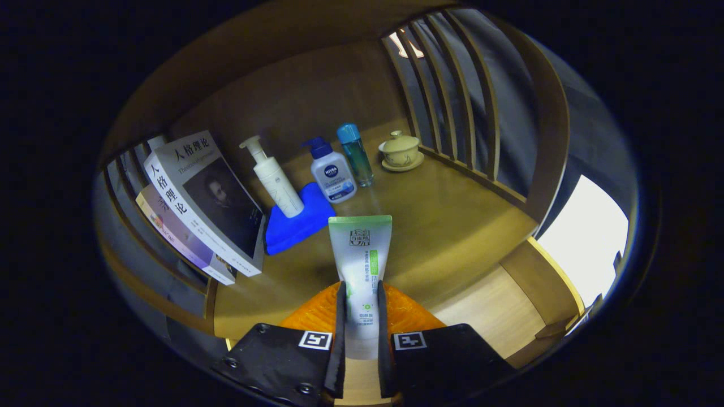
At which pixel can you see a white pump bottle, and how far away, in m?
(274, 180), 0.281 m

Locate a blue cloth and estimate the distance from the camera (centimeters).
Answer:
[297,224], 28.8 centimeters

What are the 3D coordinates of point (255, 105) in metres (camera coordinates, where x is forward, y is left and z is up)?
(0.268, 0.228, 0.249)

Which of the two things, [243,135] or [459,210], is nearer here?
[459,210]

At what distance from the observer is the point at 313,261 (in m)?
0.245

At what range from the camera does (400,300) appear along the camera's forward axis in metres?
0.109

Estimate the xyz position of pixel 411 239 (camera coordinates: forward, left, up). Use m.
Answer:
(0.228, -0.056, -0.041)

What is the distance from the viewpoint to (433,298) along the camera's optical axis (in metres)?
0.158

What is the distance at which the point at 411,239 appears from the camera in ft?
0.746

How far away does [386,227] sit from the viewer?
14.3cm

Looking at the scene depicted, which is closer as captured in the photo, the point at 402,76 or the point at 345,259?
the point at 345,259

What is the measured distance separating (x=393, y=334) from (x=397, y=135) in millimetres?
356

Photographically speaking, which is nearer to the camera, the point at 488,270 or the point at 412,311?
the point at 412,311

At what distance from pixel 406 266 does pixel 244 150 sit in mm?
397

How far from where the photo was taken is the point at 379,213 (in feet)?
0.942

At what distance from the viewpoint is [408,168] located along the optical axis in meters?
0.349

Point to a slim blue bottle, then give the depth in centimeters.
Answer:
(356,156), 31.6 centimeters

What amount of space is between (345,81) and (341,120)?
10.6 centimetres

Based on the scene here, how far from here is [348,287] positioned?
13.1 centimetres

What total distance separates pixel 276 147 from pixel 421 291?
0.393 m

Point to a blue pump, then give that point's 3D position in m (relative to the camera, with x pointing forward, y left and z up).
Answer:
(333, 172), at (0.300, 0.056, 0.074)

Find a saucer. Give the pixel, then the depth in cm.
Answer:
(408, 167), 34.9 cm
